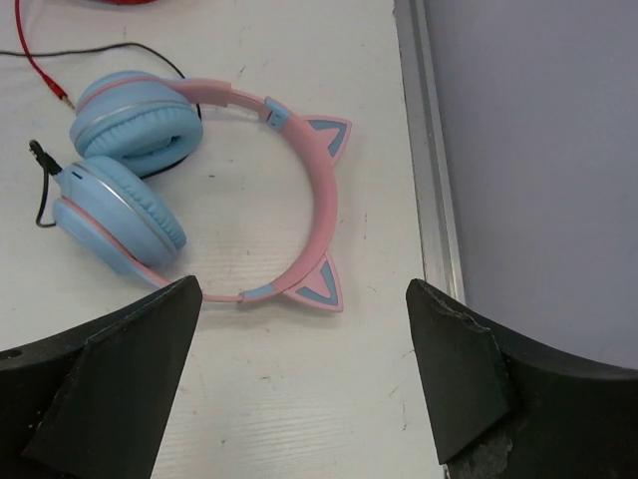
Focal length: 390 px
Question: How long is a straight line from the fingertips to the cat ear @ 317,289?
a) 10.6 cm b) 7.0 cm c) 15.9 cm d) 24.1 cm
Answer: c

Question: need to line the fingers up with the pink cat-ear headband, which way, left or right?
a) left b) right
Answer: a

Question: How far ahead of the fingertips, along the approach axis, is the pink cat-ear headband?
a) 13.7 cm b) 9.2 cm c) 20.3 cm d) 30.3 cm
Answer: a

